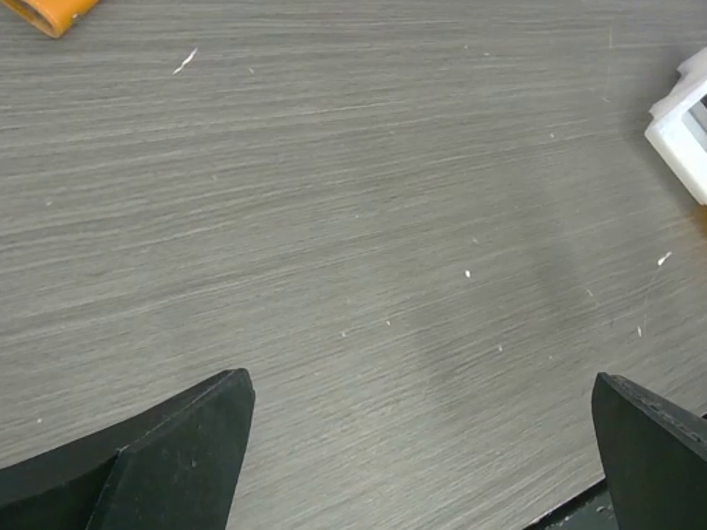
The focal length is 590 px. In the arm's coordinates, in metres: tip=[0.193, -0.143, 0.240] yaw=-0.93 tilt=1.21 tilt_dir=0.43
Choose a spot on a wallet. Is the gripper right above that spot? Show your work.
Wallet: at (40, 8)
Spot straight below the gripper: (228, 437)
Error right in the picture ≈ -0.127 m
Error up in the picture ≈ 0.226 m
Picture right, in the arm's axes = (cos(yaw), sin(yaw)) = (cos(-0.93), sin(-0.93)) = (0.598, -0.802)
Picture up, in the arm's axes = (-sin(yaw), cos(yaw)) = (0.802, 0.598)
Move = error right × picture right + error up × picture up = -0.127 × (0.598, -0.802) + 0.226 × (0.802, 0.598) = (0.105, 0.237) m
New position = tip + move = (0.193, -0.143) + (0.105, 0.237) = (0.298, 0.094) m
Distance to move = √(0.105² + 0.237²) = 0.259 m
Lined up (within 0.02 m)? 0.259 ≥ 0.02, so no
